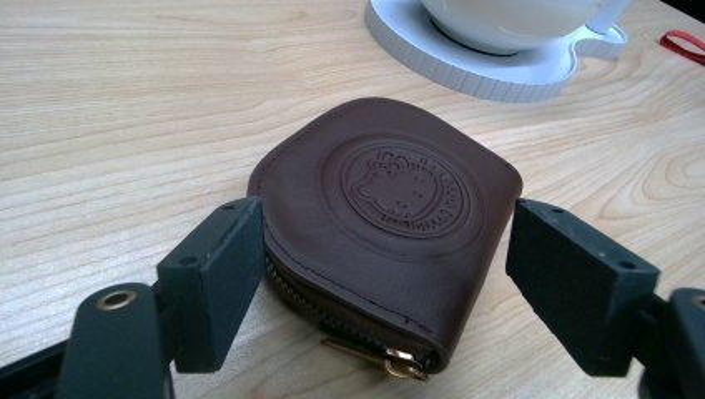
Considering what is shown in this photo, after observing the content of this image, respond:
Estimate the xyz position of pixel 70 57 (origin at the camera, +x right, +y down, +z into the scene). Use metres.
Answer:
(-0.143, -0.072, 0.181)

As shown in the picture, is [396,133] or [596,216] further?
[596,216]

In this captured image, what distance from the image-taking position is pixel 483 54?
252mm

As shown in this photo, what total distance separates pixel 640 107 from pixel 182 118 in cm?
33.0

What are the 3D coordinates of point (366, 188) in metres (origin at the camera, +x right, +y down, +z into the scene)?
(0.005, -0.004, 0.129)

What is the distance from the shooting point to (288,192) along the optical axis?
11.9 cm

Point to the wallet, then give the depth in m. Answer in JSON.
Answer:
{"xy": [391, 206], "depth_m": 0.126}

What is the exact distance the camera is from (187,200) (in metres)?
0.145

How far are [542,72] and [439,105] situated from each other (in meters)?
0.093

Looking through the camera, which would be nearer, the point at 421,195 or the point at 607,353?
the point at 607,353

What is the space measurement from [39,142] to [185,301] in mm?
134

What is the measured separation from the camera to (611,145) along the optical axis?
23.8cm

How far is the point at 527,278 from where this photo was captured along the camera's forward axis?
3.65 inches

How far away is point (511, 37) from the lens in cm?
23.2

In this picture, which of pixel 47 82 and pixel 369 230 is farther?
pixel 47 82

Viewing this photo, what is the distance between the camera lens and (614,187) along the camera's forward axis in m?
0.211

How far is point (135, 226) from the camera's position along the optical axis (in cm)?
13.4

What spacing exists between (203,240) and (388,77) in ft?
0.621
